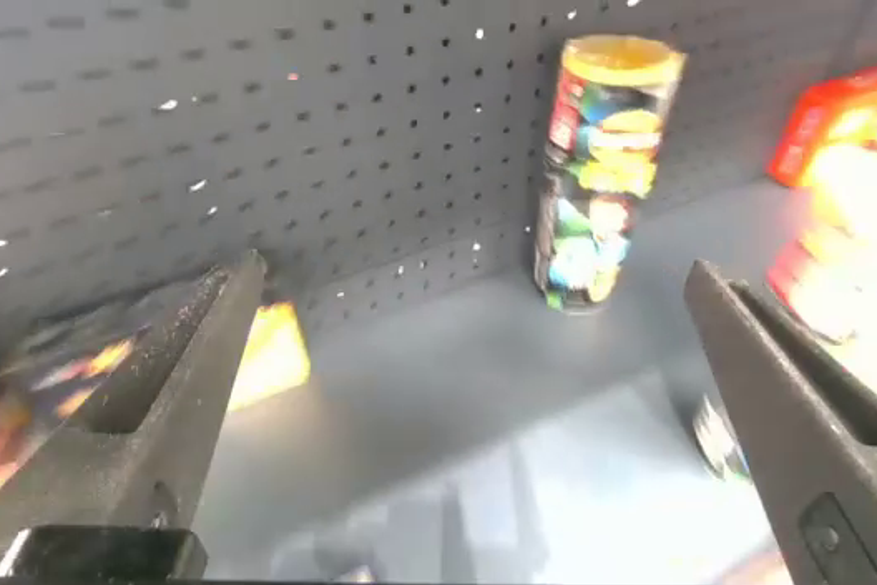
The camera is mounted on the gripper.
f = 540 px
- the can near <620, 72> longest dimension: 0.21 m
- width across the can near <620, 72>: 0.08 m
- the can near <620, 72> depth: 0.33 m
